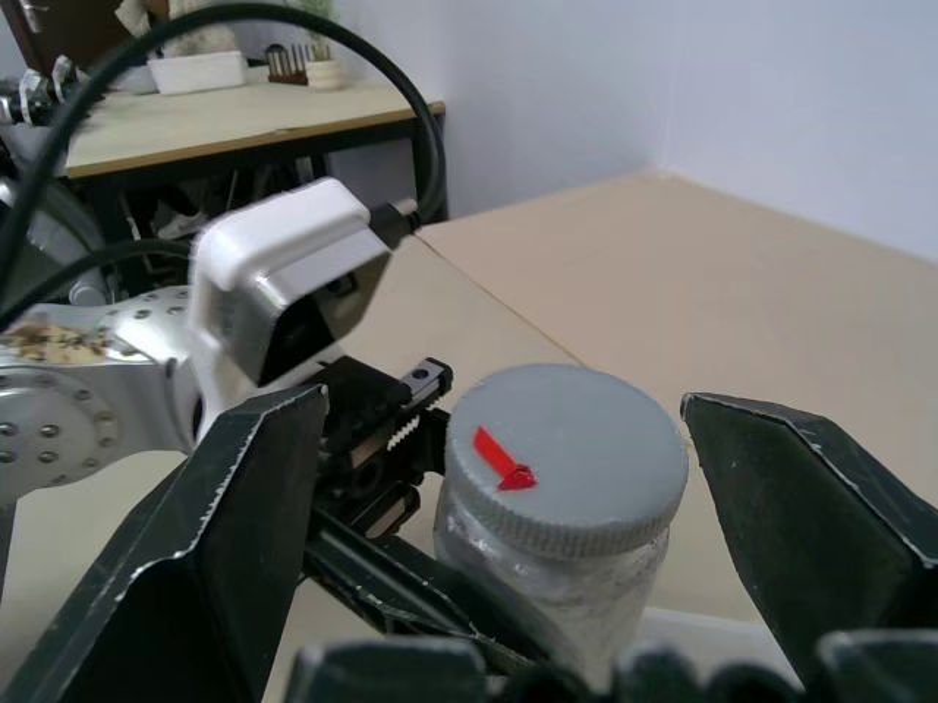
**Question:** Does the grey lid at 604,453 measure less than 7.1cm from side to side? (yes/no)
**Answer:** Yes

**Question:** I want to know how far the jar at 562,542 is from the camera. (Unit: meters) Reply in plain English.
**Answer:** The camera is separated from the jar at 562,542 by 0.102m.

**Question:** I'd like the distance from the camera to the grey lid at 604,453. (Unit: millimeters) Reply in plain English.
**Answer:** In this image, the depth of the grey lid at 604,453 is roughly 112mm.

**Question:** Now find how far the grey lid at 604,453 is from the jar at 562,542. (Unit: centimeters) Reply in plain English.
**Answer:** distance from the jar at 562,542 to the grey lid at 604,453 is roughly 2.0cm

